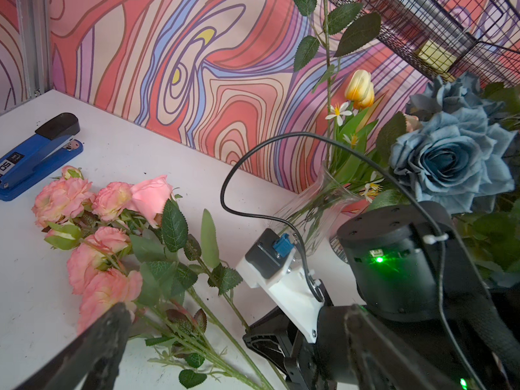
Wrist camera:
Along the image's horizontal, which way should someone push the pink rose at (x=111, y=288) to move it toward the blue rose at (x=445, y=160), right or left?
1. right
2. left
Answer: 1
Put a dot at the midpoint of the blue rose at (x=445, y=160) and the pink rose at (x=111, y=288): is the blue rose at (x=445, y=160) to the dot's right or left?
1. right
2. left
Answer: 1
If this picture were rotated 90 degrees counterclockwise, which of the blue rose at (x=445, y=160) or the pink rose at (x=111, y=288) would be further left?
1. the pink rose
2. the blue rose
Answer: 2
